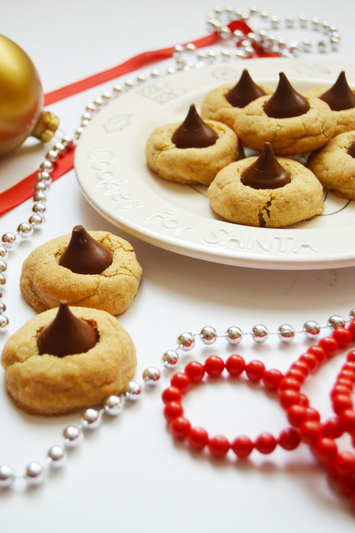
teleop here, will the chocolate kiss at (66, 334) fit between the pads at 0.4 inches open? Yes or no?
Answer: no
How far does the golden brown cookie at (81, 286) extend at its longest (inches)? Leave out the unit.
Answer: 1.9
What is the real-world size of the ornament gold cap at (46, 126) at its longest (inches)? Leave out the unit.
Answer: 0.6
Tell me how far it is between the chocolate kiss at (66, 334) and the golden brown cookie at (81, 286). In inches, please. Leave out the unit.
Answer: 1.4
